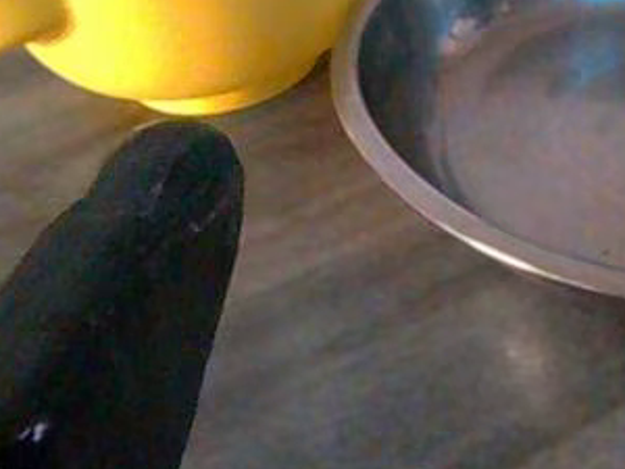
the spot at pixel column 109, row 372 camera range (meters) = 0.071
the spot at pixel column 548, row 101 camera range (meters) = 0.208
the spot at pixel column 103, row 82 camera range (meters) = 0.207
